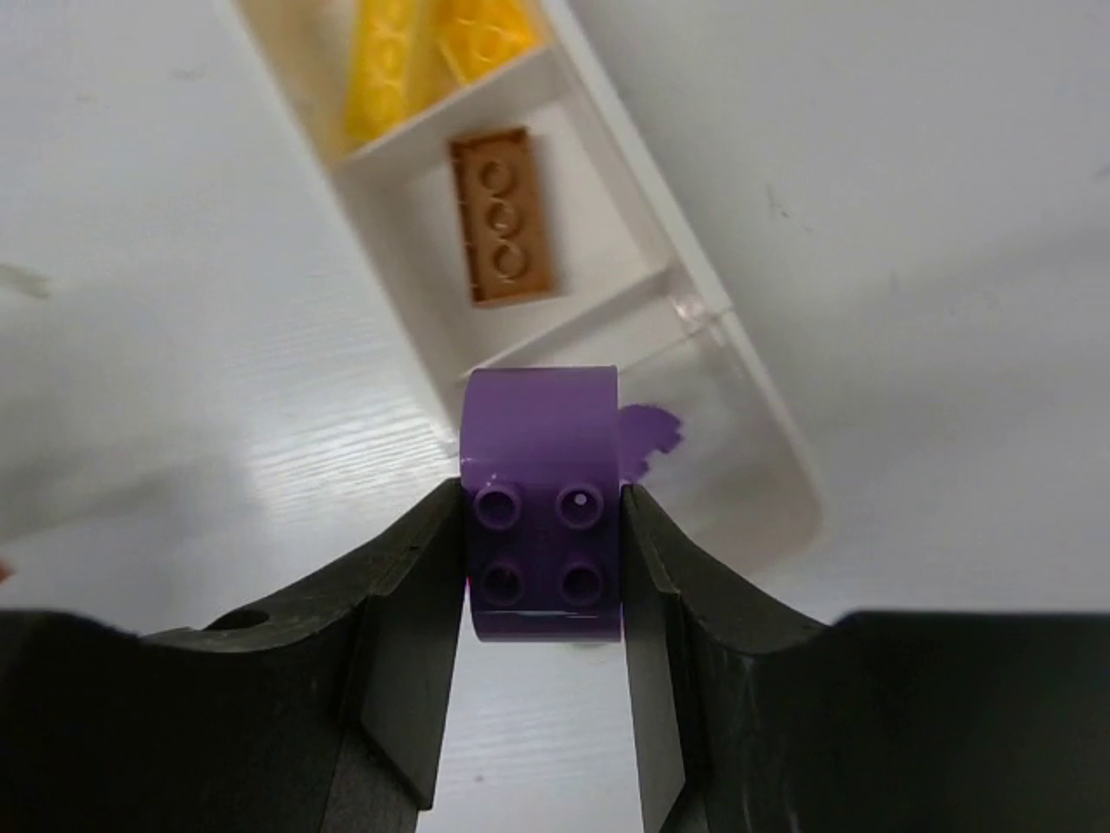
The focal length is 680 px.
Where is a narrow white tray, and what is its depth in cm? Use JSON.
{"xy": [642, 304], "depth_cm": 26.2}
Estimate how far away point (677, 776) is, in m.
0.067
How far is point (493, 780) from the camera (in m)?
0.275
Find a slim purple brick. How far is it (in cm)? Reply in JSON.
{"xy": [538, 450], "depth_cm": 13.5}
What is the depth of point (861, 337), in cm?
25.9
